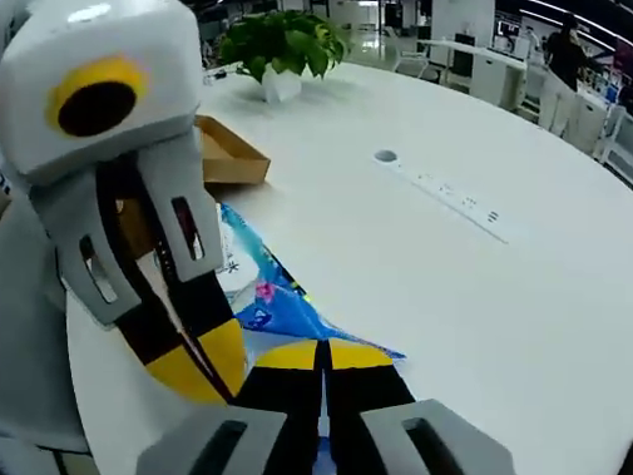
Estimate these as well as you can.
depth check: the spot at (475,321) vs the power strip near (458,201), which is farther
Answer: the power strip near (458,201)
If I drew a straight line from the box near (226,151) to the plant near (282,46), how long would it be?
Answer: 33.4 cm
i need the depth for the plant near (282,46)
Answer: 54.5 cm
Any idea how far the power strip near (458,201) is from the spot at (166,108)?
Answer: 38.1 cm
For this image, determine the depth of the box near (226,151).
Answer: 48.2 cm
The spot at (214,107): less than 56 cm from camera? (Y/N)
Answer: N
